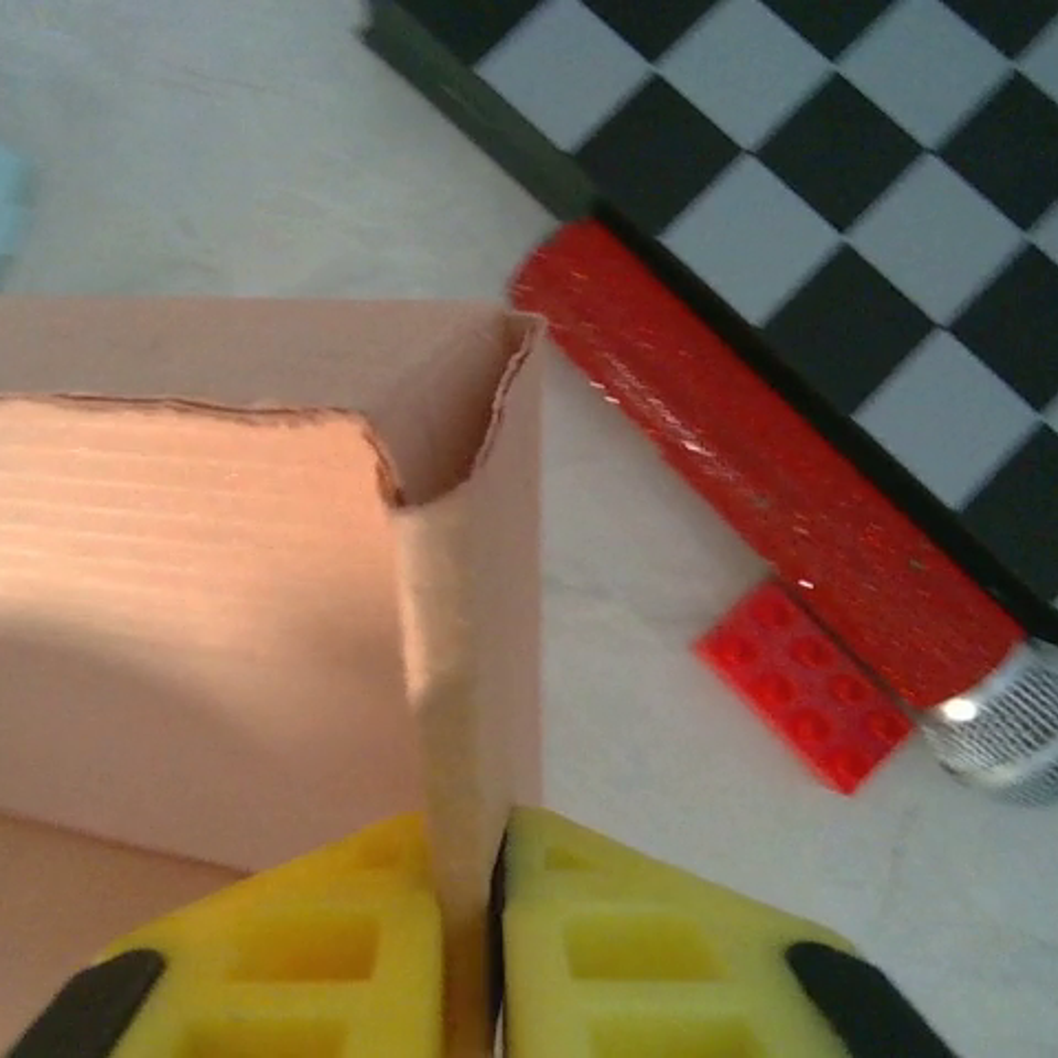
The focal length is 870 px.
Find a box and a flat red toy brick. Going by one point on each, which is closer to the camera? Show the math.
Box: pixel (139, 598), depth ≈ 14.0 cm
Flat red toy brick: pixel (799, 686), depth ≈ 26.8 cm
Comparison: 14.0 < 26.8
Answer: box
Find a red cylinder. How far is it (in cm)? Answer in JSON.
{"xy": [754, 519], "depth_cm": 26.3}
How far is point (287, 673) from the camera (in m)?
0.14
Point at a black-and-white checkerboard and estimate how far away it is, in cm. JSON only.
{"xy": [909, 199], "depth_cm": 26.5}
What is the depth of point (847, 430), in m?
0.26
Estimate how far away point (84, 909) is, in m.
0.15
